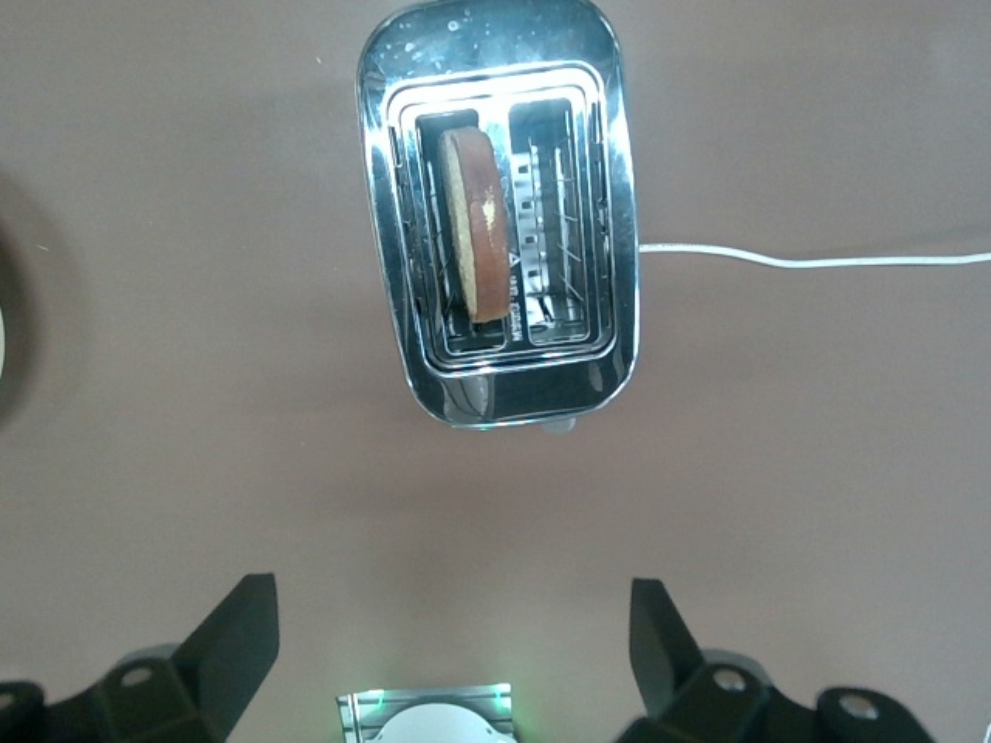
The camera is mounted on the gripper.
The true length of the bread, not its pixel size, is 9.8 cm.
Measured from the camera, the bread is 29.4 cm away.
